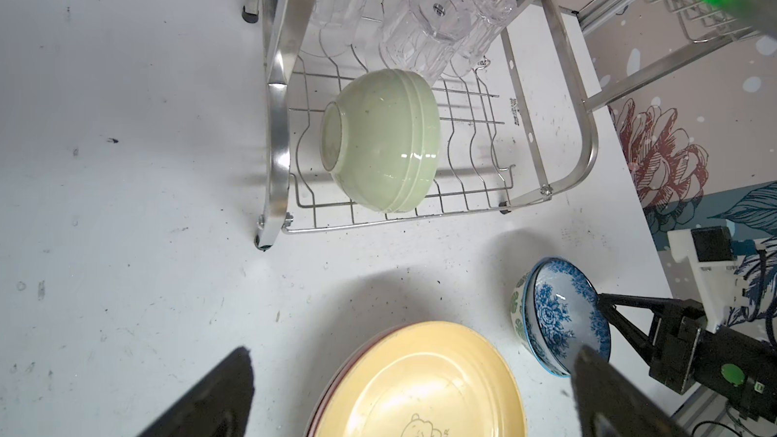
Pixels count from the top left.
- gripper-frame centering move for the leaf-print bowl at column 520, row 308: Right 12.6 centimeters / down 20.7 centimeters.
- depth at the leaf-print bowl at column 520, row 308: 37.1 centimeters.
